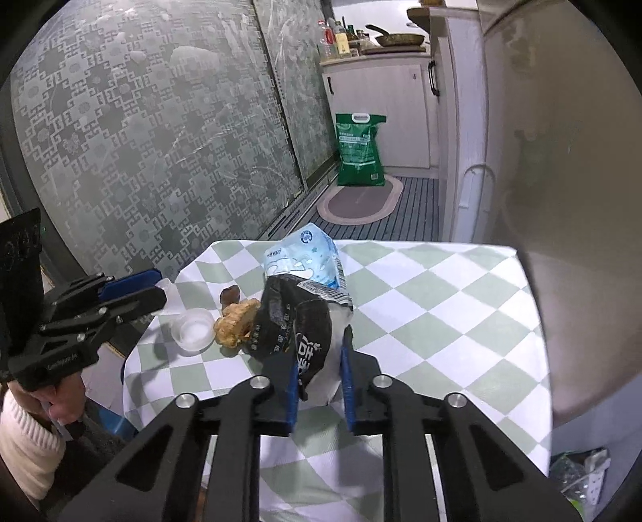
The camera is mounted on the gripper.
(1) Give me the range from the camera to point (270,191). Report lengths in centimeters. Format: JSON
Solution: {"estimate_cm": 88.9}
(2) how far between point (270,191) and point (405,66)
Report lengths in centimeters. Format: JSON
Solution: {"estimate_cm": 93.1}
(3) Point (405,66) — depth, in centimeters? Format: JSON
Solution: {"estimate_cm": 84.3}
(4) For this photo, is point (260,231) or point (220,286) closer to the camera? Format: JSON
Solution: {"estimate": "point (220,286)"}
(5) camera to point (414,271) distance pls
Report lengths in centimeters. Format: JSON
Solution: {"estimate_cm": 17.7}
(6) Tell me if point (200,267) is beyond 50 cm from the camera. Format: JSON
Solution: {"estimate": false}
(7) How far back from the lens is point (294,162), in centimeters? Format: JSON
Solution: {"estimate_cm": 100.1}
